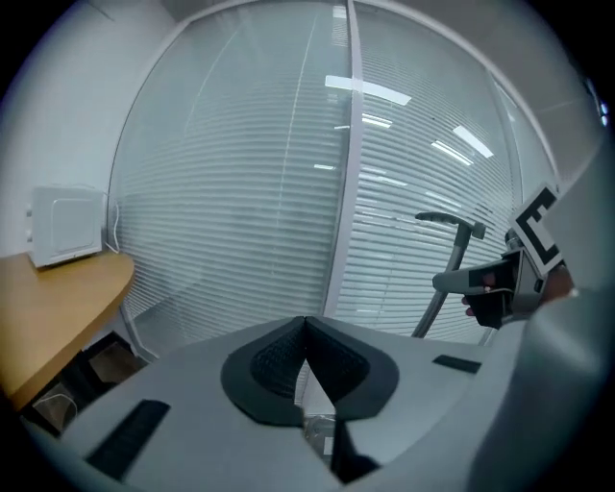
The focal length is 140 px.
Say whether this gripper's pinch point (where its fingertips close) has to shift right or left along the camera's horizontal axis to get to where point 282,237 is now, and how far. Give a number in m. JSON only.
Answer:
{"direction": "left", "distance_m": 0.069}

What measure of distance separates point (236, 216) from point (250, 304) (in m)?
0.239

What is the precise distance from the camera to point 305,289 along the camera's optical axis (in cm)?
36.7

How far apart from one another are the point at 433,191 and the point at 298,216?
1.353 feet

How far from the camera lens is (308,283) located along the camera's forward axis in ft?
1.196

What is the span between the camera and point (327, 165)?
0.326m

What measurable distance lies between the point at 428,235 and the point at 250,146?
0.552 meters

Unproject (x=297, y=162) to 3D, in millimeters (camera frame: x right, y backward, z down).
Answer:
(-24, -324, -201)

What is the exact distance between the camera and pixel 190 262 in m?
0.354

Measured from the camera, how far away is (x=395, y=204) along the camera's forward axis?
0.345 metres

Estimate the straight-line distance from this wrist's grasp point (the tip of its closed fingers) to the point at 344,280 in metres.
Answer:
0.271

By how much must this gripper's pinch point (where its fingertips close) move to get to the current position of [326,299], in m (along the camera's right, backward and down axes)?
(0.042, -0.256, 0.089)

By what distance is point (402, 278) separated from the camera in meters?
0.370

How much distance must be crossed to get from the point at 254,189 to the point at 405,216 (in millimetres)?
402

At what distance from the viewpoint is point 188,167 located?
0.314 m

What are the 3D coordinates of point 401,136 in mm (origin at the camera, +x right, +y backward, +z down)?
(269, -314, -312)

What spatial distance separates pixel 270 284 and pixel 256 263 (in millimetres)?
67

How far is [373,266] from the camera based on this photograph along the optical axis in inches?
14.32

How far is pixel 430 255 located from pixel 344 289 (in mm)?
292

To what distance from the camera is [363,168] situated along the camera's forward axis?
328mm

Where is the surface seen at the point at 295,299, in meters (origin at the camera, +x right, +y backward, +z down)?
(-0.031, -0.370, 0.143)

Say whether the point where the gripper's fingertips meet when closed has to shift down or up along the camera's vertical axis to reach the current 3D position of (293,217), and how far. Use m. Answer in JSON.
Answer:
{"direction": "up", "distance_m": 0.120}
